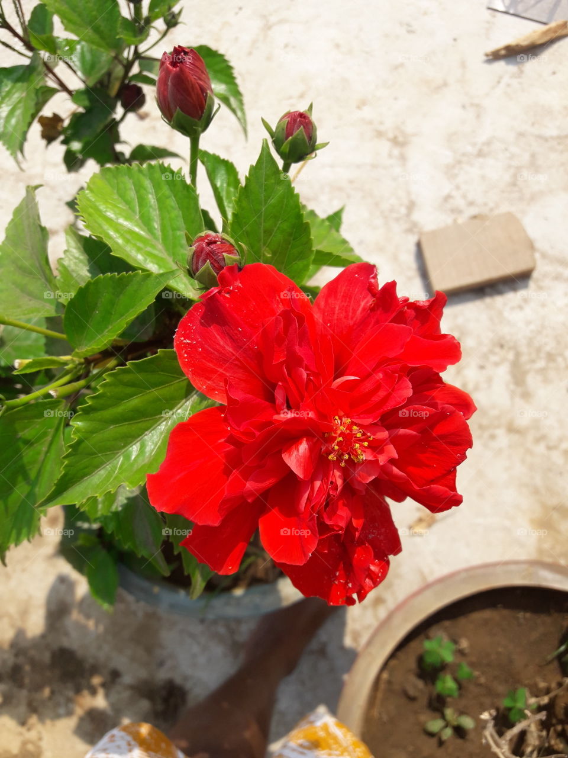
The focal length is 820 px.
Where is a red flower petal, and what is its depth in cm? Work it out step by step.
Pixel: (234, 330)
Opposite edges: (197, 389), (273, 267)
Size in pixels = sqrt((273 - 197)^2 + (389 - 267)^2) = 144 px
Real size: about 4.9 cm
Depth = focal length * real size / size in pixels = 820 * 4.9 / 144 = 27.9 cm
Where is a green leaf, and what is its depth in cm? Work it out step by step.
Pixel: (125, 427)
Opposite edges: (55, 505), (178, 364)
Size in pixels = sqrt((178 - 55)^2 + (505 - 364)^2) = 187 px
Real size: about 6.7 cm
Depth = focal length * real size / size in pixels = 820 * 6.7 / 187 = 29.4 cm
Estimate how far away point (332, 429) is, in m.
0.273
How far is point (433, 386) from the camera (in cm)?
28.3
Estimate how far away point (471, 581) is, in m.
0.436
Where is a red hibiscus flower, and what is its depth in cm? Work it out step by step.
Pixel: (311, 424)
Opposite edges: (275, 560), (360, 263)
Size in pixels = sqrt((360 - 275)^2 + (560 - 263)^2) = 309 px
Real size: about 10.4 cm
Depth = focal length * real size / size in pixels = 820 * 10.4 / 309 = 27.6 cm
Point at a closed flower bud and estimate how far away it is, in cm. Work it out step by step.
Pixel: (184, 91)
Opposite edges: (176, 46), (193, 135)
Size in pixels = sqrt((193 - 176)^2 + (135 - 46)^2) = 91 px
Real size: about 3.5 cm
Depth = focal length * real size / size in pixels = 820 * 3.5 / 91 = 31.5 cm
